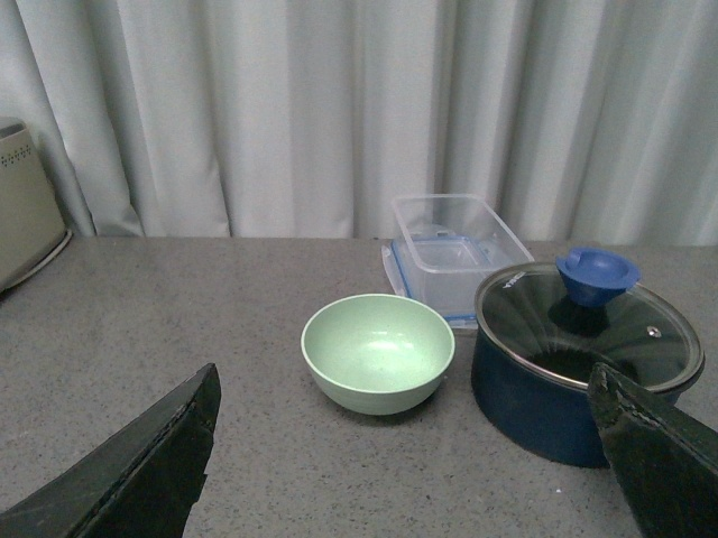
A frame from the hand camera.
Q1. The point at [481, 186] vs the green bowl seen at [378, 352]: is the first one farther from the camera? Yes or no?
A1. yes

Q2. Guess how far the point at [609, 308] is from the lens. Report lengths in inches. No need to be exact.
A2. 14 inches

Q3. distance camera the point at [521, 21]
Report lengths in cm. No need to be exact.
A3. 54 centimetres

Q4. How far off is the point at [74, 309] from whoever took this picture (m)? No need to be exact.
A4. 0.54 metres

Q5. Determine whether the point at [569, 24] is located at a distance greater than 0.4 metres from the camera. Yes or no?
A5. yes

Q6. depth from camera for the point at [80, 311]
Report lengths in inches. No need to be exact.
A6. 21 inches

